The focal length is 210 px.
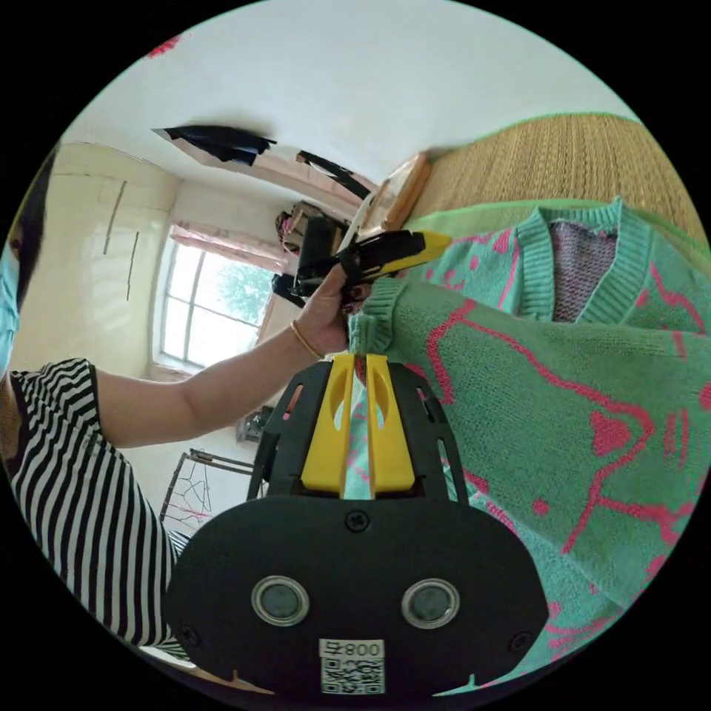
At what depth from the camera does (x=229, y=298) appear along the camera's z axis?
3.155 m

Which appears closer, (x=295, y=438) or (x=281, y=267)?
(x=295, y=438)

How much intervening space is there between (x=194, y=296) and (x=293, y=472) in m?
4.343

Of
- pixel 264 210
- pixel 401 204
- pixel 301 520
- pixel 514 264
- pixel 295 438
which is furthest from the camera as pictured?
pixel 264 210

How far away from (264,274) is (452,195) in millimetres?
3366

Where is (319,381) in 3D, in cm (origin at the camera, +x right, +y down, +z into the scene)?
(-1.8, 0.9, 9.7)

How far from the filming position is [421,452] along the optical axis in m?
0.068

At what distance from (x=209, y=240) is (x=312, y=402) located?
3785 mm

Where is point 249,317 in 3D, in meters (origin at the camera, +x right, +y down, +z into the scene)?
(-1.970, -0.804, 3.404)

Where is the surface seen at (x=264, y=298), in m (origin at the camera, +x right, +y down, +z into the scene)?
(-1.613, -1.085, 3.278)

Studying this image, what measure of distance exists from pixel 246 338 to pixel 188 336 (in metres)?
1.307

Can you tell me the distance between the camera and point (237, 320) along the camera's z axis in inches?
133.53

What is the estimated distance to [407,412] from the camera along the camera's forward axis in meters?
0.082

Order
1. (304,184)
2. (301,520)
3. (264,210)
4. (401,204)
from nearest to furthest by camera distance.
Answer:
(301,520)
(401,204)
(304,184)
(264,210)

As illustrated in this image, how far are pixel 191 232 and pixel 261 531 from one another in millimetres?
3930

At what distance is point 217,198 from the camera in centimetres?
210.6

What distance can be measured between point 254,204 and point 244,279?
124.5 centimetres

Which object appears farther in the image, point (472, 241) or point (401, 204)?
point (401, 204)

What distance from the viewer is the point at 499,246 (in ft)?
0.758

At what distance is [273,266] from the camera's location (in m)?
2.773

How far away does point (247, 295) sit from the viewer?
3.192 meters

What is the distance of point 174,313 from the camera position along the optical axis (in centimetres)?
302.5

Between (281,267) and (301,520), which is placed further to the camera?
(281,267)
